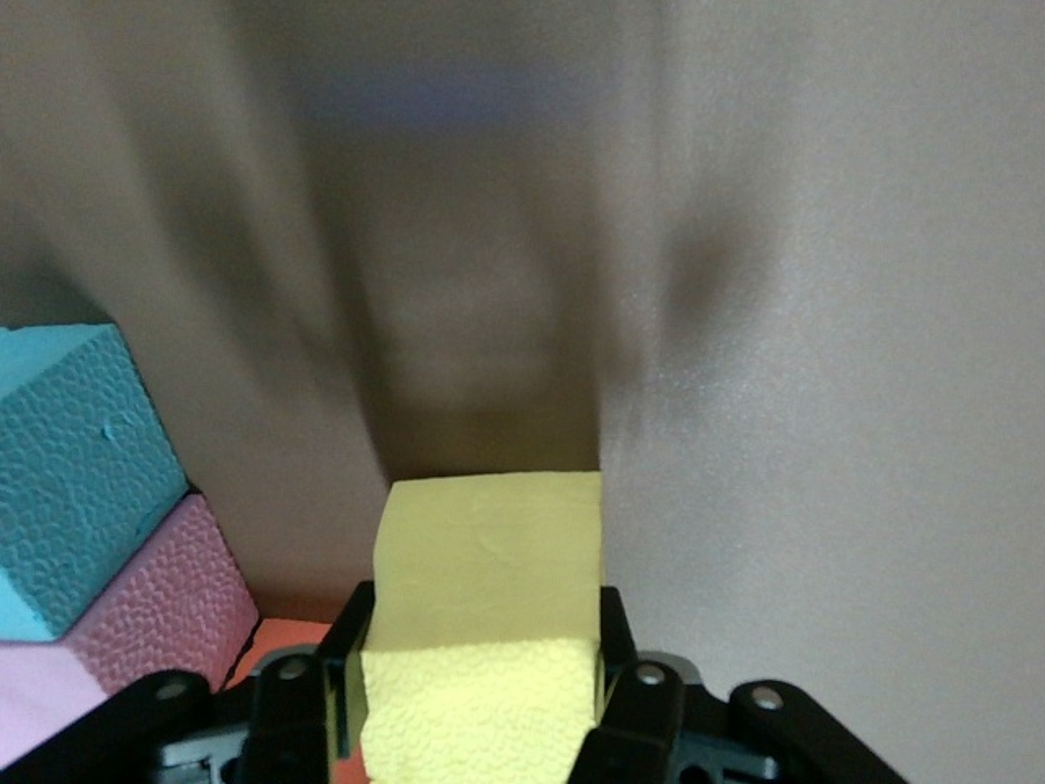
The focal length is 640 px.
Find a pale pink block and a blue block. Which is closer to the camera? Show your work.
Pale pink block: at (175, 611), depth ≈ 19.0 cm
Blue block: at (92, 474), depth ≈ 16.5 cm
Depths: 16.5 < 19.0
Answer: blue block
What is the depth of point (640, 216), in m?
0.140
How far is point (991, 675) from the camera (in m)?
0.203
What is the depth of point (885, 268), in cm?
13.9
